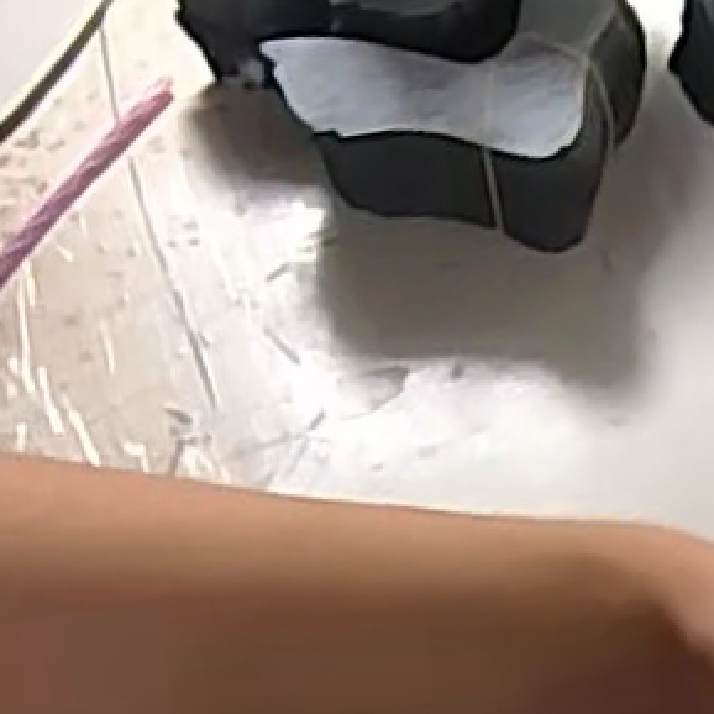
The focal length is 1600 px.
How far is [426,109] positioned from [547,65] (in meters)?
0.056

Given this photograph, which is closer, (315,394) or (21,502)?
(21,502)

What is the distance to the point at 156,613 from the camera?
399 millimetres

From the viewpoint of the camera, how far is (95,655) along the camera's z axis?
39.9 centimetres

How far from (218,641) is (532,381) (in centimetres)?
32.5

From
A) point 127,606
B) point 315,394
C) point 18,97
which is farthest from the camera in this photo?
point 18,97

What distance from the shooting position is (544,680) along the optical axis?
404mm

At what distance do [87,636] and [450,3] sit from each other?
1.305ft

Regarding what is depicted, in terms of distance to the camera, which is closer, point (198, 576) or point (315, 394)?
point (198, 576)

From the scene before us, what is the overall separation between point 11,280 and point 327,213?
0.490 ft

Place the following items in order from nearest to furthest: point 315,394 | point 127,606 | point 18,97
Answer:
point 127,606 → point 315,394 → point 18,97

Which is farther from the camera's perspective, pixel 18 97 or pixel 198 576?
pixel 18 97

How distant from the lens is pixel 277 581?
0.403 m

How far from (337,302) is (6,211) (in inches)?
6.81

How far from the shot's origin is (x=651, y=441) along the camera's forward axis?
0.679 metres

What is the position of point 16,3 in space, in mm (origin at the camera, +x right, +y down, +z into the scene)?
(-179, -187, 852)

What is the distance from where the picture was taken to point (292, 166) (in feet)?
2.571

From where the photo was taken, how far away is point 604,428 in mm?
686

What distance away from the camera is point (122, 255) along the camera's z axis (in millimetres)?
765

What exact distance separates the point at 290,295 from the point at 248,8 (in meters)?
0.135

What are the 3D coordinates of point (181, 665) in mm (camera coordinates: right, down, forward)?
(-41, 74, 402)

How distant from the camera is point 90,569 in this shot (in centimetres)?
39.8

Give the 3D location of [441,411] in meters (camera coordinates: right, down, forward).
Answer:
(0.037, 0.023, 0.704)
